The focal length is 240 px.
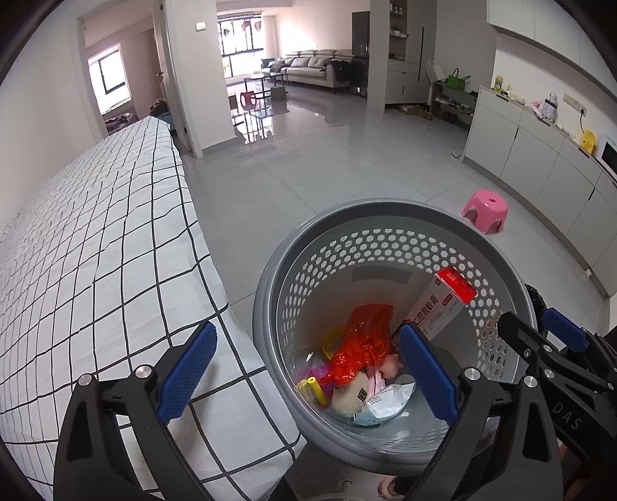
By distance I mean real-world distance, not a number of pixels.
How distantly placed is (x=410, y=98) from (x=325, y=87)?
1897 mm

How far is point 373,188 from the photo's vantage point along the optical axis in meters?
1.504

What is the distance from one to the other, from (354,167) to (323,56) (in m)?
4.018

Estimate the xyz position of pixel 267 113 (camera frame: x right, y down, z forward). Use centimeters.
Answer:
(-57.2, -197.6, 277.4)

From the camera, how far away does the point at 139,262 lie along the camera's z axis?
17.2cm

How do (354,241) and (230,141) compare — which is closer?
(354,241)

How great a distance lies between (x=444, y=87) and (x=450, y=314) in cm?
402.7

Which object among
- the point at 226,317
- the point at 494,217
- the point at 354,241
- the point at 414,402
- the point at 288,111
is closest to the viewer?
the point at 226,317

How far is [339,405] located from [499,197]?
162.9 centimetres

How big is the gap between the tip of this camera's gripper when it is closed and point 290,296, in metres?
0.096

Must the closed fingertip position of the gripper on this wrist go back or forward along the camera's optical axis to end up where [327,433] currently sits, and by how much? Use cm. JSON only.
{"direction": "back", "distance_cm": 2.2}

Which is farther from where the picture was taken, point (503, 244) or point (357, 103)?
point (357, 103)

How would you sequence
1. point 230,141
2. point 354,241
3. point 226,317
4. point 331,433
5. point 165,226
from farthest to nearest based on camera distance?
1. point 230,141
2. point 354,241
3. point 165,226
4. point 226,317
5. point 331,433

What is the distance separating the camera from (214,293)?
150 mm

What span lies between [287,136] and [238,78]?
4.073 metres

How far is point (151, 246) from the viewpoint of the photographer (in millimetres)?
185

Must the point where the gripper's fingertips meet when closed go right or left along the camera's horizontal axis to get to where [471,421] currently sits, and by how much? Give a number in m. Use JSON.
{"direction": "right", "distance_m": 0.046}

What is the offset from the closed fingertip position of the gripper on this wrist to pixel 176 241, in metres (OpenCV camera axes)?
(-0.117, -0.049, 0.056)

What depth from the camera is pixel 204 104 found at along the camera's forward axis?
64.76 inches

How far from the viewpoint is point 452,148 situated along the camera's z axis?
203.4 centimetres

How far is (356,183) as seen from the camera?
5.076 ft

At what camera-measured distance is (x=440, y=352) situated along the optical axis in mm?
78

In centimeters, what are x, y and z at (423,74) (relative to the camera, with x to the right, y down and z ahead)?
(178.1, -283.5, 250.7)

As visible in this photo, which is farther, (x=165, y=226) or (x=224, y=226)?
(x=224, y=226)

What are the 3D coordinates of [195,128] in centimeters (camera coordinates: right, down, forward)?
(-104.7, -120.5, 177.1)

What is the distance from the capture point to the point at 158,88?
3.370 metres

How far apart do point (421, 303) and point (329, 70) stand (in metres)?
4.418
